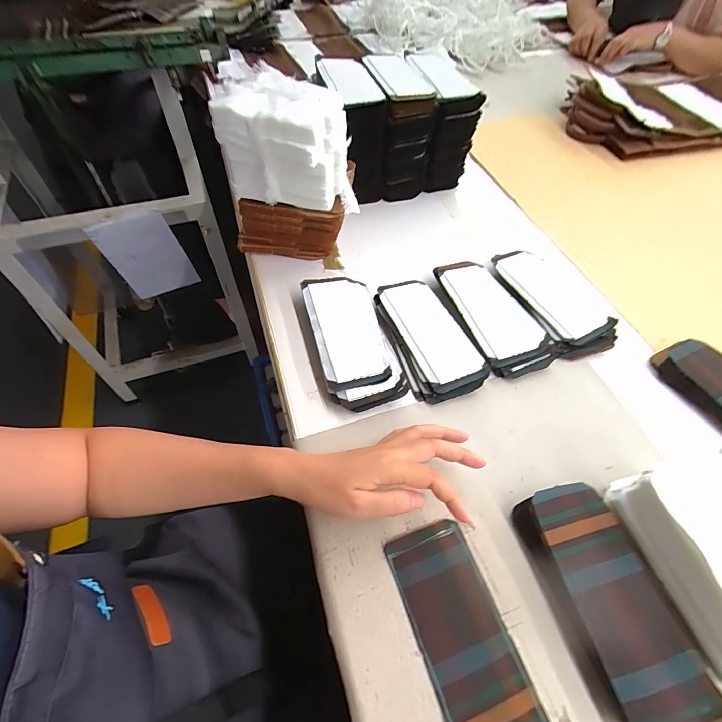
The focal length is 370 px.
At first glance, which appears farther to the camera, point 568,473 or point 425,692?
point 568,473

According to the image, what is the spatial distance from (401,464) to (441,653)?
0.476 ft

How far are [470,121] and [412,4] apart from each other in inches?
31.25

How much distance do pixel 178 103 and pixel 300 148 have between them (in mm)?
492

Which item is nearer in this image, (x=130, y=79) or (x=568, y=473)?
(x=568, y=473)

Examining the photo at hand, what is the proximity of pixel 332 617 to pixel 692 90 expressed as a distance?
4.166ft

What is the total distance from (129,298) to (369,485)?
4.008 feet

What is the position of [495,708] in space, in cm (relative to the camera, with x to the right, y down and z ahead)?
(9.8, 25.3, 27.4)

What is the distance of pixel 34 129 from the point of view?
80.4cm

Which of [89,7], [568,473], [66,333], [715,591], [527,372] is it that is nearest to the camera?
[715,591]

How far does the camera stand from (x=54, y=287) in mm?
785

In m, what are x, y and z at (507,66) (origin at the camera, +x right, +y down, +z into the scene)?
(0.378, -0.761, 0.969)

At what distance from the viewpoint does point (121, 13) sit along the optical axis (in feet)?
2.086

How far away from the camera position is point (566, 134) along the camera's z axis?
77.4 centimetres

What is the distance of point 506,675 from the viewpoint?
0.284 m

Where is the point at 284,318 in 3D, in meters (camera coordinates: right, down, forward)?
(-0.096, -0.054, 0.475)

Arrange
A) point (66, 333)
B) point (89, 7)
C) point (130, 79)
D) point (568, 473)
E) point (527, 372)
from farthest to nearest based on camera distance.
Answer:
point (66, 333)
point (130, 79)
point (89, 7)
point (527, 372)
point (568, 473)

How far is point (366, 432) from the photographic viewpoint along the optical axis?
1.322 ft

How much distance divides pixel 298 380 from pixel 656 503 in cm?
34.5

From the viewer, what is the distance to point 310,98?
41.0 cm

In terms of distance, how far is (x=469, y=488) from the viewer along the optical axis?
0.365 m

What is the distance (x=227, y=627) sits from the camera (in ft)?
1.285
